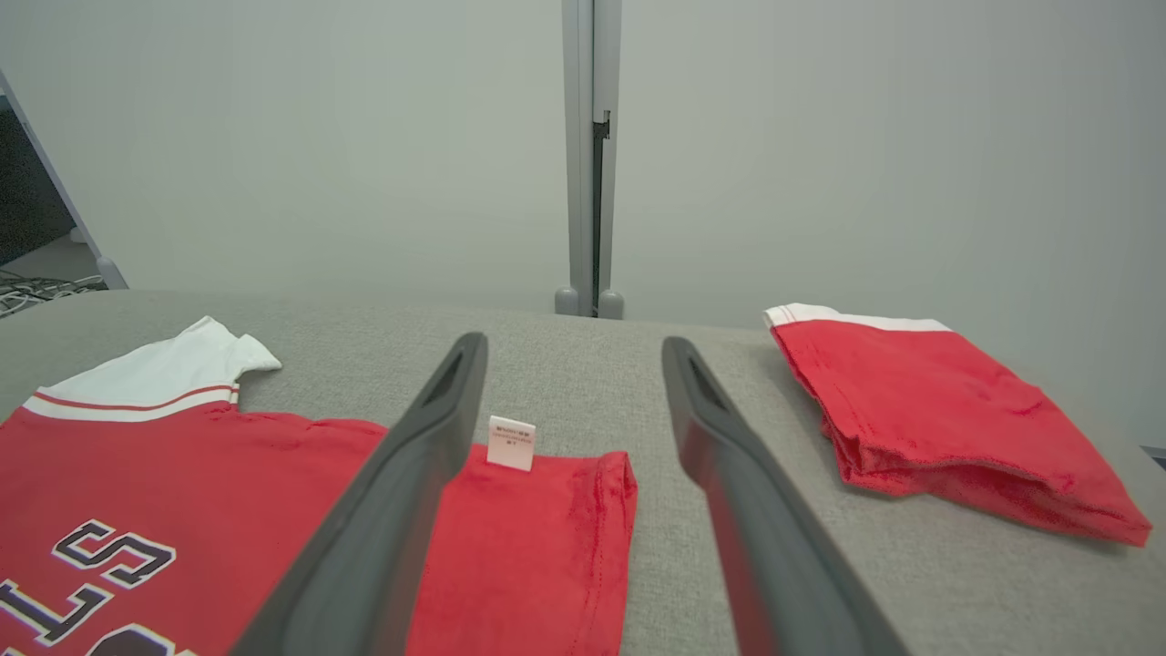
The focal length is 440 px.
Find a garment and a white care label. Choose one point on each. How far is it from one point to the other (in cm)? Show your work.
Garment: pixel (941, 426), depth ~ 23.3 cm
White care label: pixel (512, 434), depth ~ 23.8 cm
Gap in the image plane ~ 23.2 cm
Depth gap = 23.8 - 23.3 = 0.5 cm
Total distance = sqrt(gap in the image plane**2 + depth gap**2) = sqrt(23.2**2 + 0.5**2) = 23.2 cm
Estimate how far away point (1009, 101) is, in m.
0.48
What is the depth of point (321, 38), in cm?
58.4
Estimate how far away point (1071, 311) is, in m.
0.59
